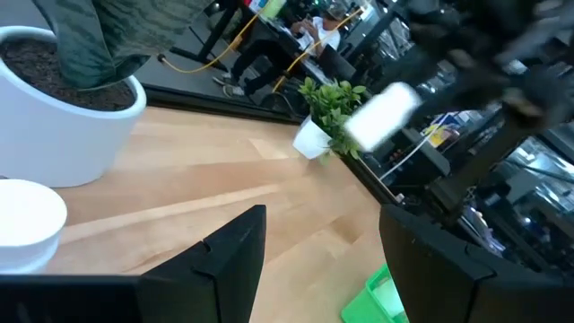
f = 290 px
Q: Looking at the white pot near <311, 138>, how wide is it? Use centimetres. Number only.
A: 6.8
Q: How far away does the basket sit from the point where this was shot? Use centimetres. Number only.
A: 30.8
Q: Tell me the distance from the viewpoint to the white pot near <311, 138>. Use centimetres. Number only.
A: 58.8
